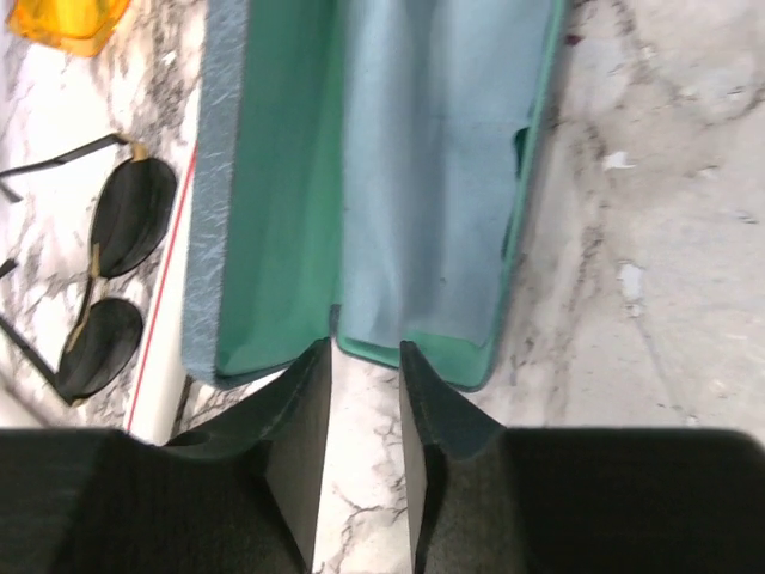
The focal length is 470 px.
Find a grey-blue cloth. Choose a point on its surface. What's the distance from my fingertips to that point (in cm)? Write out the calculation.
Where the fingertips would meet: pixel (365, 352), depth ≈ 14.9 cm
Grey-blue cloth: pixel (442, 72), depth ≈ 16.8 cm
Ahead = object depth - fingertip depth = 16.8 - 14.9 = 1.9 cm
Right of the fingertips ≈ 2.7 cm
Down from the fingertips ≈ -9.8 cm
Distance = sqrt(ahead^2 + right^2 + down^2) = sqrt(1.9^2 + 2.7^2 + (-9.8)^2) = 10.3 cm
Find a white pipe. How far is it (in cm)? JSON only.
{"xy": [160, 373], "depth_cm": 23.5}
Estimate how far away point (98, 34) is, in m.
0.256
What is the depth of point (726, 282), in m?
0.150
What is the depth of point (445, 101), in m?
0.169
